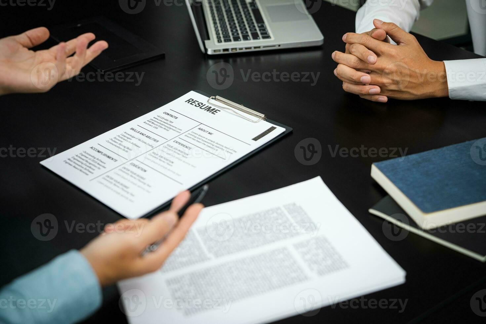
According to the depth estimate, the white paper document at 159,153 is 93.4 centimeters from the camera.
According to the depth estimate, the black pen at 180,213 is 81.9 centimeters from the camera.
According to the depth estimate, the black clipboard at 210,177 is 89.7 centimeters from the camera.
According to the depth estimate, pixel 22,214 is 85.6 centimeters from the camera.
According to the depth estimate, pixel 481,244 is 79.7 centimeters from the camera.
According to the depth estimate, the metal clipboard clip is 103.1 centimeters from the camera.
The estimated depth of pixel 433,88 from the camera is 106.9 centimeters.
